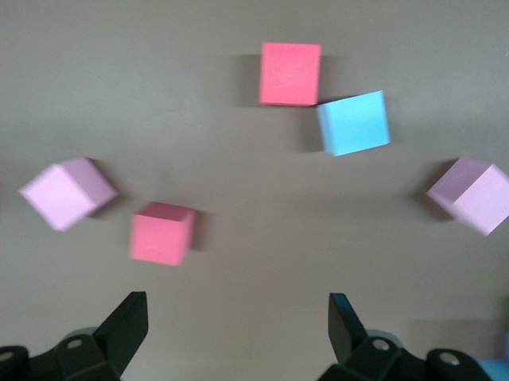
Operator: Looking at this wrist-camera photo, should the end effector go up or down to be pointed right at the pink block at (290, 65)? Answer in a sentence.
Robot: That's a move up.
Operator: Lining up with the purple block at (69, 190) — what's the left/right and up/down move for the gripper? (in mm) Tell me briefly.
Robot: 215 millimetres to the left and 49 millimetres up.
Operator: The distance from the gripper fingertips to the light blue block at (352, 122) is what? (in mm) Tell me briefly.
Robot: Close to 252 millimetres.
Operator: Robot self-check: advance 400 millimetres in gripper direction; still short of the pink block at (290, 65)? (yes/no)
Robot: no
